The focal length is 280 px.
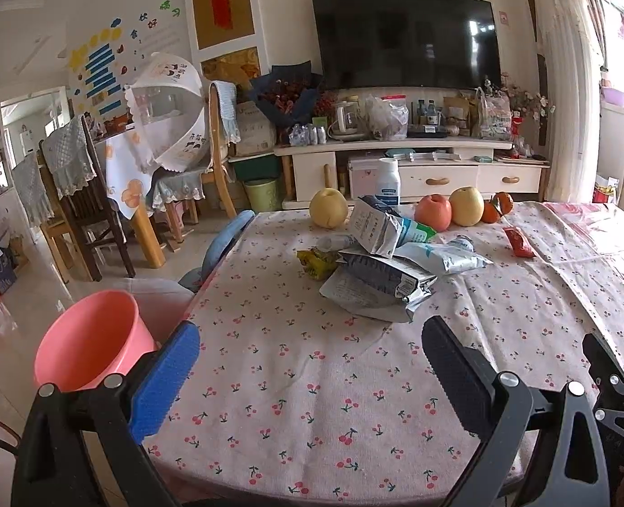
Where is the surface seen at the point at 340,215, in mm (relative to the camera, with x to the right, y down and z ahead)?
(57, -77, 550)

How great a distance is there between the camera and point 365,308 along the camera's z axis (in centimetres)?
34.6

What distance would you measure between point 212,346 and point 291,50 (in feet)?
5.802

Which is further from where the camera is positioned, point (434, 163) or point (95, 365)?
point (434, 163)

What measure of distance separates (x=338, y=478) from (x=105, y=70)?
2.833 metres

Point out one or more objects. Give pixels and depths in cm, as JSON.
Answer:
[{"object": "crumpled yellow-green wrapper", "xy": [317, 261], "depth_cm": 40.5}, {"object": "pear", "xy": [328, 207], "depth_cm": 54.3}, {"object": "folded milk carton", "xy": [382, 229], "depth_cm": 33.1}, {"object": "pink bucket", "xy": [89, 342], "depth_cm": 34.4}]

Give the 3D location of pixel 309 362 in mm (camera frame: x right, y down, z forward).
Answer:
(-3, 124, 297)

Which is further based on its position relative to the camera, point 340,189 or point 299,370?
point 340,189

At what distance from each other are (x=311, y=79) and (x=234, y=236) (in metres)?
1.317

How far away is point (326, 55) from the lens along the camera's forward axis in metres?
1.373

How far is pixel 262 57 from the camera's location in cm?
144.1

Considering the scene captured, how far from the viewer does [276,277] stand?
0.448 m

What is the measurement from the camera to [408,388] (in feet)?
0.819

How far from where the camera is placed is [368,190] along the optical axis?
151.7cm

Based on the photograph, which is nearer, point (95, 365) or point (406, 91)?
point (95, 365)

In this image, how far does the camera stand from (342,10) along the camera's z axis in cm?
119.2

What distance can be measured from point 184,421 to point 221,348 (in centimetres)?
11.2

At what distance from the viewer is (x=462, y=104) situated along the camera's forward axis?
138.6 centimetres
